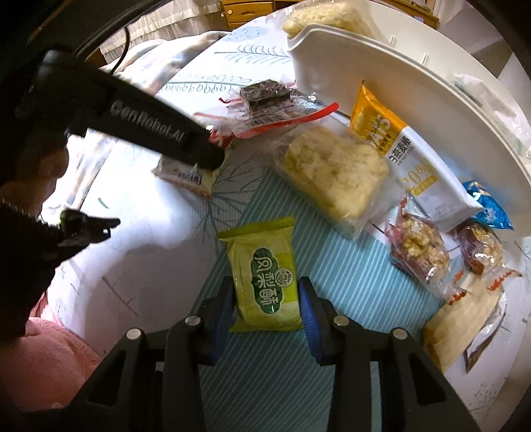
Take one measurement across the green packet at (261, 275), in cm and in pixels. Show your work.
Actual size ≈ 3.7 cm
Opposite edges: (233, 277), (295, 273)
Size in pixels = √((295 - 233)² + (277 - 273)²) = 62 px
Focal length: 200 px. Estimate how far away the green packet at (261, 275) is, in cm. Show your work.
Distance = focal length × actual size / size in pixels = 200 × 3.7 / 62 = 11.9 cm
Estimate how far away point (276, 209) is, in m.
0.150
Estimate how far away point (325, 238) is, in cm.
14.0
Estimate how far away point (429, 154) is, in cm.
9.4
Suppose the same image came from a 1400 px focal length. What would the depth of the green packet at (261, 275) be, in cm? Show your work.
Distance = focal length × actual size / size in pixels = 1400 × 3.7 / 62 = 83.5 cm
